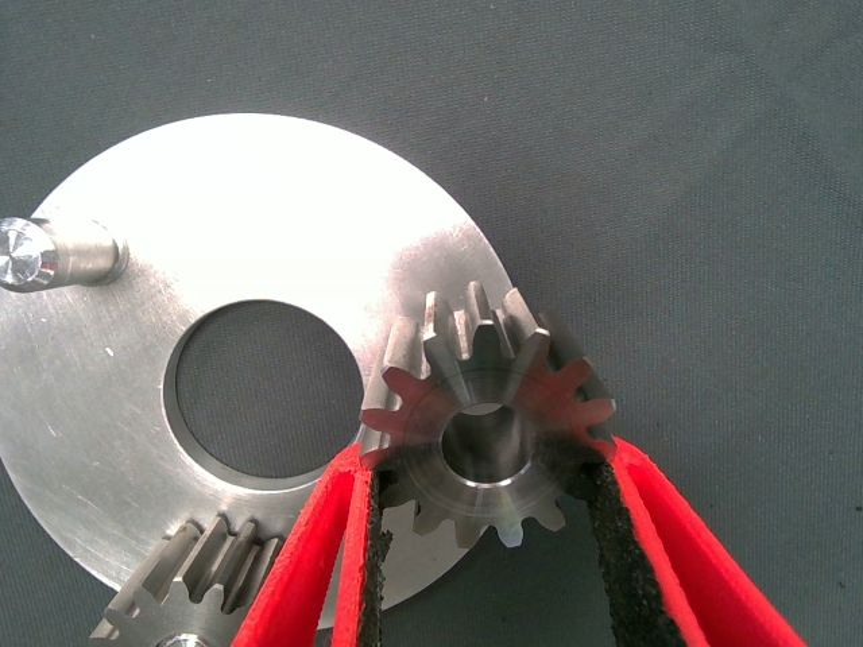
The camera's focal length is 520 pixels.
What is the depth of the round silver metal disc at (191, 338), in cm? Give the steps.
Physical span: about 12.6 cm
Opposite edges: (32, 513), (370, 143)
Apparent span = sqrt((370 - 32)^2 + (513 - 143)^2) = 501 px
Distance from the camera = focal length * physical span / apparent span = 520 * 12.6 / 501 = 13.1 cm
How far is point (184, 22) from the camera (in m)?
0.117
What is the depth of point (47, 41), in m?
0.117
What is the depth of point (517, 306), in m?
0.084
